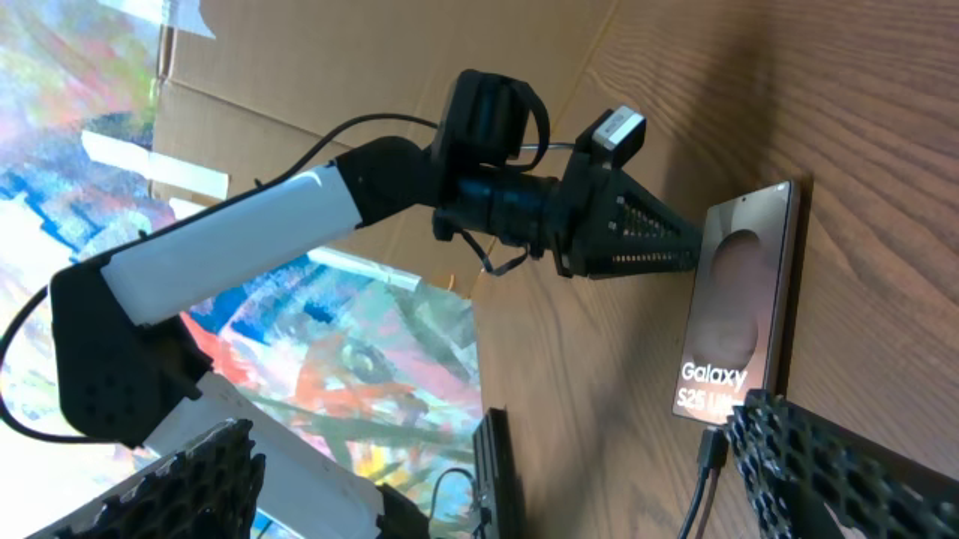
Input: Tell me the gap between the fingertips and the phone. No need to be exact. Tell me briefly.
Output: Distance from the fingertips to the phone: 11 inches.
